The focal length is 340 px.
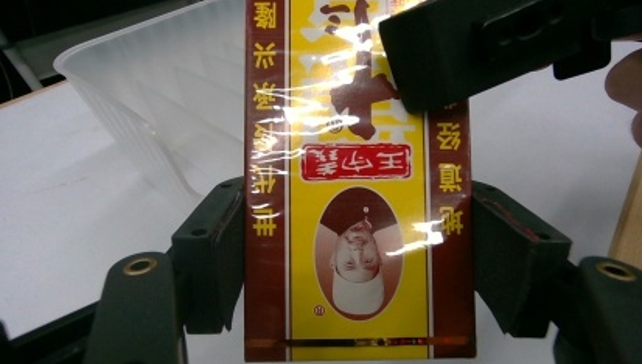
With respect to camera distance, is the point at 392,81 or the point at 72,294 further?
the point at 72,294

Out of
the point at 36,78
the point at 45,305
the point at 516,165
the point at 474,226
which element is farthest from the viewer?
the point at 36,78

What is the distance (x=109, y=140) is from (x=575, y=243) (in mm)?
352

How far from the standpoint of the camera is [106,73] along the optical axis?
213 mm

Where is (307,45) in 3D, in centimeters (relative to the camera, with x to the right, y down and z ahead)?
(-0.3, -3.2, 7.9)

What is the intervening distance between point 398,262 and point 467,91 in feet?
0.139

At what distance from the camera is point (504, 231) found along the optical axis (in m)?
0.068

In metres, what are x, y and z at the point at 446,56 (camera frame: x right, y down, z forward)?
(0.028, -0.028, 0.075)

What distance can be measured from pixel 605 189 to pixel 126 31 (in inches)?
13.05

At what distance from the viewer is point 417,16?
0.073 meters

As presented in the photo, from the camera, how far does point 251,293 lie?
7.7 centimetres

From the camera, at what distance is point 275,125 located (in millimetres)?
78

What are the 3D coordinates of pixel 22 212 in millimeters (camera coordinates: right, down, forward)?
(-212, 22, 235)

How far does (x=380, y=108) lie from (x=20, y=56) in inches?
66.39

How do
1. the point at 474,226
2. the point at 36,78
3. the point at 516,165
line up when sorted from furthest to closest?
the point at 36,78, the point at 516,165, the point at 474,226

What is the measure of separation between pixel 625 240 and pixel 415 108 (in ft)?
0.652

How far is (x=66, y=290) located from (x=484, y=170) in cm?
27.6

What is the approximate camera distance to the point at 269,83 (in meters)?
0.079

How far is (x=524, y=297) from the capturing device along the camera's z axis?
6.4 centimetres

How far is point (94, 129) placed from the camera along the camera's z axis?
0.302m

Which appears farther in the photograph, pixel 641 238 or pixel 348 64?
pixel 641 238

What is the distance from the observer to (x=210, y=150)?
0.687 feet

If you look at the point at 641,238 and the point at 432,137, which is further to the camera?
the point at 641,238
